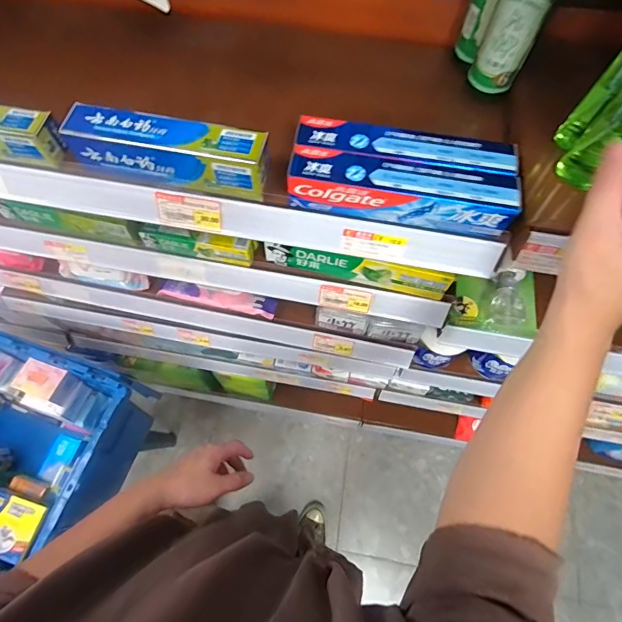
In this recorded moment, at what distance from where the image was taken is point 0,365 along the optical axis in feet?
3.313

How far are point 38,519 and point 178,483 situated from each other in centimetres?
53.5

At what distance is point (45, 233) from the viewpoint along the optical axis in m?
0.563

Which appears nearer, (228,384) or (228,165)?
(228,165)

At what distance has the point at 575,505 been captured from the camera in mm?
1697

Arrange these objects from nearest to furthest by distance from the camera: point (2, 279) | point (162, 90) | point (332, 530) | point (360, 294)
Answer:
point (360, 294) → point (162, 90) → point (2, 279) → point (332, 530)

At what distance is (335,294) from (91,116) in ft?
1.126

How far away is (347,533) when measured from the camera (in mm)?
1564

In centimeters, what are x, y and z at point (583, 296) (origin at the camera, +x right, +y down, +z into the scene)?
(20.5, -1.1, 31.2)

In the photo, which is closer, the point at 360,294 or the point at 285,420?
the point at 360,294

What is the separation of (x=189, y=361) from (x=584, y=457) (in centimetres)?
145.4

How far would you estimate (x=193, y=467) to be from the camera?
1.774ft

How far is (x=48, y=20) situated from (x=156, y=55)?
145mm

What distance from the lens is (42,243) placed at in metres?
0.575

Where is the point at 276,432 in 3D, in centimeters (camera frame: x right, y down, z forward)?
(-13.8, 47.6, 163.4)

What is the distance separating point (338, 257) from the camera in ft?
1.664

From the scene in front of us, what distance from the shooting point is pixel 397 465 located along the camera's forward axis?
1575 millimetres

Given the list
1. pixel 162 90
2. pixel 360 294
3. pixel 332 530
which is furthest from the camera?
pixel 332 530

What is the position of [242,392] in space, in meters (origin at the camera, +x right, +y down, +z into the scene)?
(-0.230, 0.269, 1.379)

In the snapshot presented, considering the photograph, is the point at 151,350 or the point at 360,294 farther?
the point at 151,350

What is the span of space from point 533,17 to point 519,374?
33.2 centimetres

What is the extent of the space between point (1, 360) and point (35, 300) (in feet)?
0.654

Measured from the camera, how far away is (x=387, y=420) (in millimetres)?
1530
